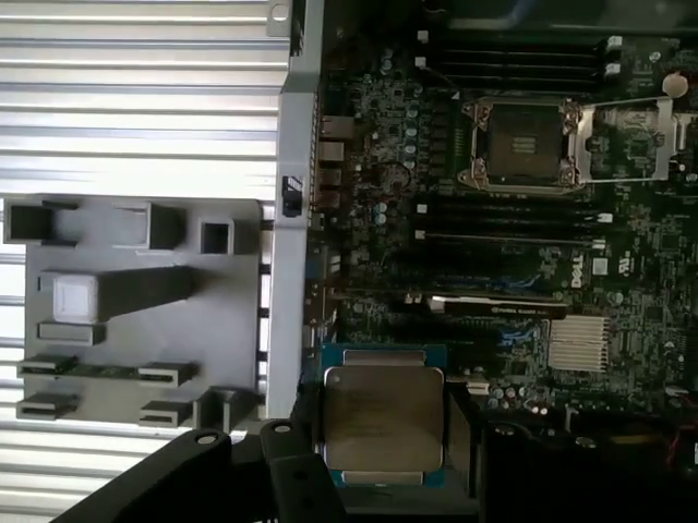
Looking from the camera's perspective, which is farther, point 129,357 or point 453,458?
point 129,357

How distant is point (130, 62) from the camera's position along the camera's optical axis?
387mm

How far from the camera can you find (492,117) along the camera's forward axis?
34.8 cm

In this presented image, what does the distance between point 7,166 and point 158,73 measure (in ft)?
0.553

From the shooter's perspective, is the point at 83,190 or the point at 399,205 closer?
the point at 399,205

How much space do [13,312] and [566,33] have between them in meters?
0.546

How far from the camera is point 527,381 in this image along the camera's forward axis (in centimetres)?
35.6

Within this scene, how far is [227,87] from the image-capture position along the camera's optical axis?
1.251ft

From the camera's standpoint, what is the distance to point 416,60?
0.334 m

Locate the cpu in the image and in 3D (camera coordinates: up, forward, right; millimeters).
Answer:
[383,414], at (-53, 154, 12)

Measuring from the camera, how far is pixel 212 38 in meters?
0.381

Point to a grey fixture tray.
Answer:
(132,311)

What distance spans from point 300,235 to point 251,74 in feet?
0.784

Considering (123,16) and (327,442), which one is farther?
(123,16)

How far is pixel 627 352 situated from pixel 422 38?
0.994 feet

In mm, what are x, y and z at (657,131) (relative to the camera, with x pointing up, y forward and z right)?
(101, 317, 228)

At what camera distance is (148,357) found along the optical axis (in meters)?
0.389

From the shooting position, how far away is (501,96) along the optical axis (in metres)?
0.348

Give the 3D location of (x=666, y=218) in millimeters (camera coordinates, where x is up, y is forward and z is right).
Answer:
(39, 348, 258)
